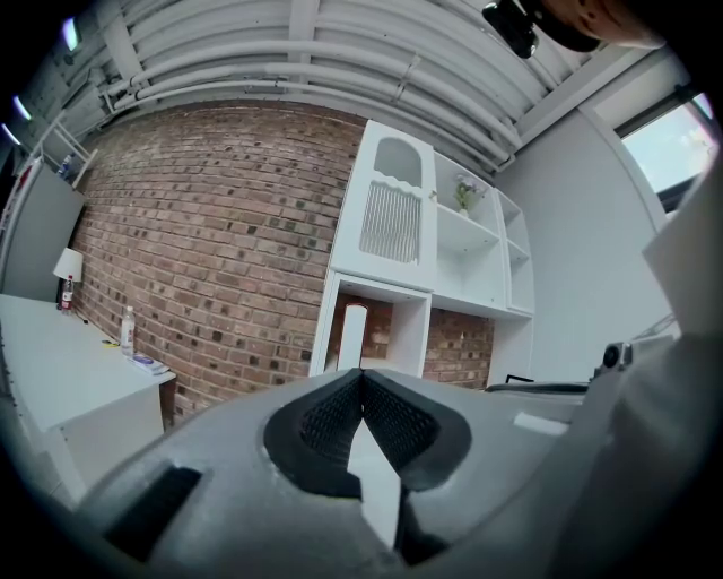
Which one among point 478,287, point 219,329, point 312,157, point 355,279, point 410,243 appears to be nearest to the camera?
point 355,279

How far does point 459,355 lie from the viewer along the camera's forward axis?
833 millimetres

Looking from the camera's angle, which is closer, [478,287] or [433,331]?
[478,287]

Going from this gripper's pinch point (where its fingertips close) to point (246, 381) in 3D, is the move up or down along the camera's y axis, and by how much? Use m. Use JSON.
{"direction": "down", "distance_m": 0.338}

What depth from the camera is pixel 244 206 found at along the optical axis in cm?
66.7

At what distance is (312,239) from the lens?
731 millimetres

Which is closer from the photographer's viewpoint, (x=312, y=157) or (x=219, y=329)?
(x=219, y=329)

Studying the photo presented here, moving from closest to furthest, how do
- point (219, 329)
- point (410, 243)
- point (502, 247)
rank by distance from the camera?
1. point (410, 243)
2. point (219, 329)
3. point (502, 247)

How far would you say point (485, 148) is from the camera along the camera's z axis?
1.012 metres

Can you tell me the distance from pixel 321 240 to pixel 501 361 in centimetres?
114.6

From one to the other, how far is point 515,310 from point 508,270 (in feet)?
0.577

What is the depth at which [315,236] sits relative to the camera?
73.6cm

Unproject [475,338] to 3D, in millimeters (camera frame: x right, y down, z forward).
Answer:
(672, 316, 882)

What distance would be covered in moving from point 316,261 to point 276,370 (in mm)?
484

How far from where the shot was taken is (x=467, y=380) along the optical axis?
32.51 inches

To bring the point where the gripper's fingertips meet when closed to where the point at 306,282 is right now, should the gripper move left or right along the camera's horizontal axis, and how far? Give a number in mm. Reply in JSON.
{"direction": "left", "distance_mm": 239}

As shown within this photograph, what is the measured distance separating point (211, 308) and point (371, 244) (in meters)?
0.688

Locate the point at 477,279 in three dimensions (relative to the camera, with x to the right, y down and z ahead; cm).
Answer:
(56.1, -2.8, 73.7)

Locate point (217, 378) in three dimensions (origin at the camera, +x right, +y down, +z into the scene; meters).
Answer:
(-0.596, 0.384, 0.529)

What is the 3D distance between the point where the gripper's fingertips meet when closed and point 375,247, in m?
0.372

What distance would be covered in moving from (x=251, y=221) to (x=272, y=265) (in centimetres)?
24.1

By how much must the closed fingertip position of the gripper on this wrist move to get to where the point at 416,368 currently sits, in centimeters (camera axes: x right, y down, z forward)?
(14.6, 18.1, 33.4)

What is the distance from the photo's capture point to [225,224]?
0.632m

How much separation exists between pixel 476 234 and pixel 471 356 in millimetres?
687

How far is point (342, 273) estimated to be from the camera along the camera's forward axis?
1.387ft

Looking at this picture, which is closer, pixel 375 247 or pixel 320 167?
pixel 375 247

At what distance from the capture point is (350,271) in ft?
1.367
